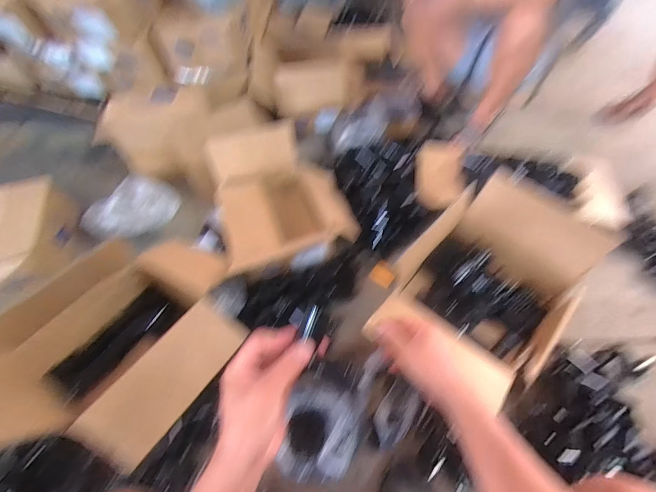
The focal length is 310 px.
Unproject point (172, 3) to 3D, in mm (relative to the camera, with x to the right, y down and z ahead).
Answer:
(-585, -915, 1163)

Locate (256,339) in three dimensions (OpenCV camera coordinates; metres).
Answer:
(-0.082, 0.108, 0.354)

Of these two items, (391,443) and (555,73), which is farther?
(555,73)

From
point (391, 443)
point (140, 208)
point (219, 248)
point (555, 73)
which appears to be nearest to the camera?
point (391, 443)

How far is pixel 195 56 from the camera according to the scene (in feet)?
3.992

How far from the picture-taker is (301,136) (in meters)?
1.317

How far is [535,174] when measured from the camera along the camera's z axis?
942 millimetres

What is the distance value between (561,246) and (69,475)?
1221 mm

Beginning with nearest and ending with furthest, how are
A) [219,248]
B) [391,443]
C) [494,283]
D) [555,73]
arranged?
[391,443]
[494,283]
[219,248]
[555,73]

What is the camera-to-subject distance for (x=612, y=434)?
619 mm

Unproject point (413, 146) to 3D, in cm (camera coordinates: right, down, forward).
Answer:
(31.3, -36.5, 112.6)

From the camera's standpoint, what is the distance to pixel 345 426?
651mm

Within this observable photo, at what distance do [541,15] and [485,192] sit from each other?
71.8 centimetres

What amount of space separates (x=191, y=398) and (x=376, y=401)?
41.4cm

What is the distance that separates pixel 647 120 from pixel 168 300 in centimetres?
215.0

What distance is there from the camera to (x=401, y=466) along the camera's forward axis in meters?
0.656

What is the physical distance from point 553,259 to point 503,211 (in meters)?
0.169

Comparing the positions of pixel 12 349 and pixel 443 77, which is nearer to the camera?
pixel 12 349

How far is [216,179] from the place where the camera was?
1.015m

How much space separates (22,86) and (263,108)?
4.135ft

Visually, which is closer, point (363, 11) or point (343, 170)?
point (343, 170)

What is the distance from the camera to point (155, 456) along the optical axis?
65.7 centimetres

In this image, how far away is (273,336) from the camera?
364 millimetres
